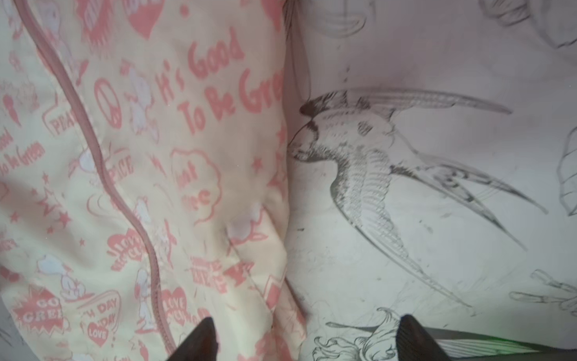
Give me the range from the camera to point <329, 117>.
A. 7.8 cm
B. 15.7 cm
B.

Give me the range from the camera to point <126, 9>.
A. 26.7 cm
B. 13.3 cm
B.

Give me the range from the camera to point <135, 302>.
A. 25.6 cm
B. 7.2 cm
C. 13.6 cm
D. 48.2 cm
A.

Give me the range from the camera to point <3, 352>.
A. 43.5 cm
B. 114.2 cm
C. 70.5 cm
A.

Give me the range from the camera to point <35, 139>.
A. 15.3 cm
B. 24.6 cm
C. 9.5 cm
B.

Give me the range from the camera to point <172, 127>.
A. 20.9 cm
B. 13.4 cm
B.

